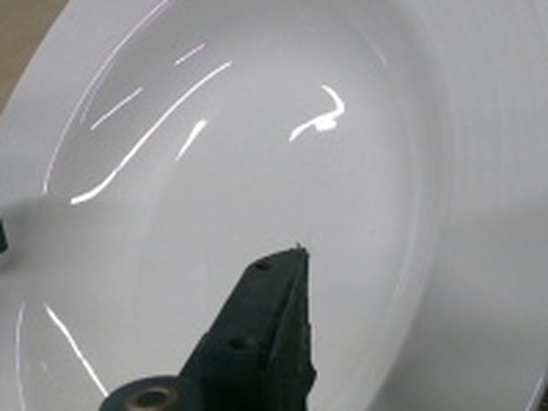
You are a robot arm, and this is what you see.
Of the surface at 513,15 and the surface at 389,268, the one sitting further away is the surface at 389,268.
Taking the surface at 326,199 as the reference, the surface at 103,161 is farther away by 0.05 metres.
Looking through the camera, the surface at 26,321 is about 0.20 metres away.
